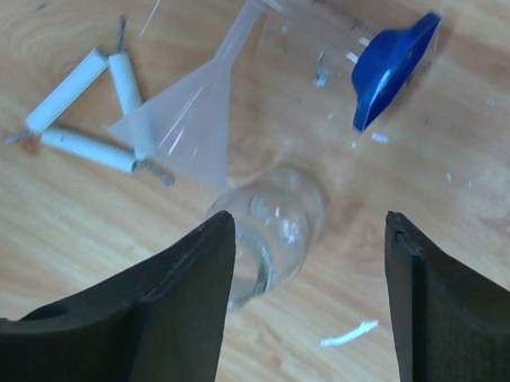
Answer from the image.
[request] Does the blue cap appear on the left or right relative to the tool tip? Format: JSON
[reply] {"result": "right"}
[request] find the forward offset of the blue cap from the fingertips along the tool axis
Use metres. Roughly is fine. Format: JSON
[reply] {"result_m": 0.07}
